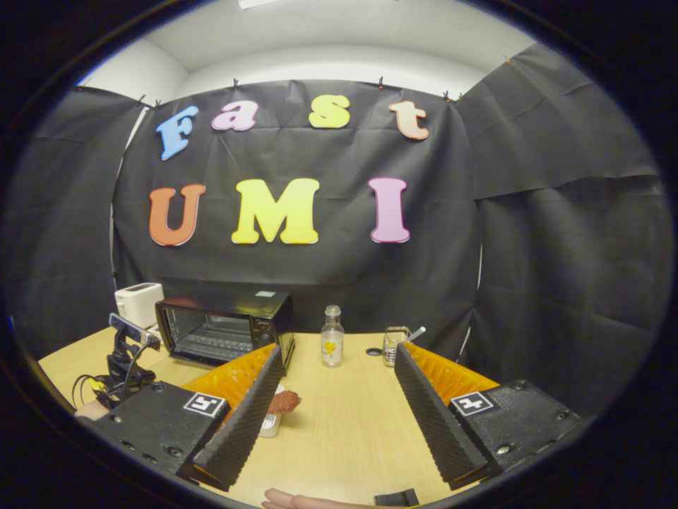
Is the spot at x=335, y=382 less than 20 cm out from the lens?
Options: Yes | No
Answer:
No
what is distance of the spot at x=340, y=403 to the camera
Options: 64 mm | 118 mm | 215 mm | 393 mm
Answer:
393 mm
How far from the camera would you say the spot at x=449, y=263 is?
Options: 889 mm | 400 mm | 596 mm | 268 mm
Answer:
889 mm
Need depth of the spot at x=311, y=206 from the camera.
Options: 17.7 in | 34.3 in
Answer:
34.3 in
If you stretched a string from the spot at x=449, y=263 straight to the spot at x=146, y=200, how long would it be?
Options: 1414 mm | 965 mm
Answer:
1414 mm
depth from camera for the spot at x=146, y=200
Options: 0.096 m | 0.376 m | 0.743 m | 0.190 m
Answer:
0.743 m
